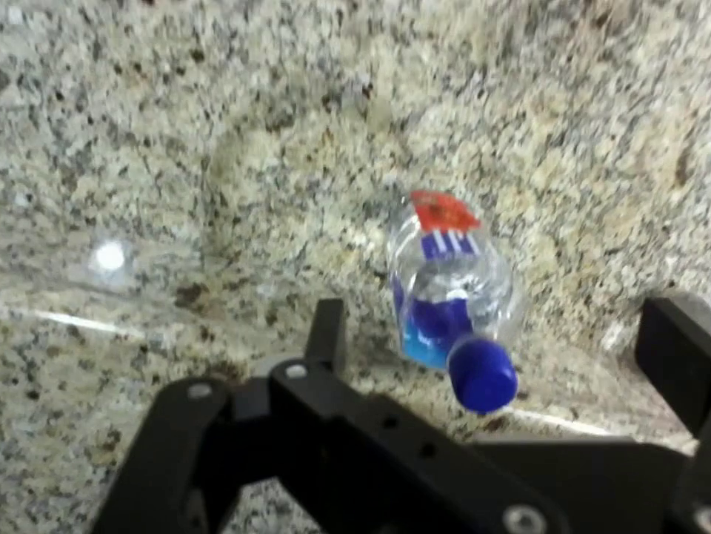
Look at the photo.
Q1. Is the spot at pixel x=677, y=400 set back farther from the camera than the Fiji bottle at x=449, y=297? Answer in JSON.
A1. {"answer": false}

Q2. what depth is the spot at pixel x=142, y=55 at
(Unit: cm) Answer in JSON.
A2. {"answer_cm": 34.4}

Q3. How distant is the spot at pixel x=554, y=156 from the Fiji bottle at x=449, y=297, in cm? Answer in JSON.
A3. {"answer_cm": 16.1}

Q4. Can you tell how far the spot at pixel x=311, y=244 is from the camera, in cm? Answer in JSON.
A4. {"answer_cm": 40.8}

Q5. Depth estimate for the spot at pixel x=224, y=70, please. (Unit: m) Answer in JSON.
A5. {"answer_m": 0.349}

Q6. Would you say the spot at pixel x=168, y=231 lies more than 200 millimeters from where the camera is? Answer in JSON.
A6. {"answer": true}

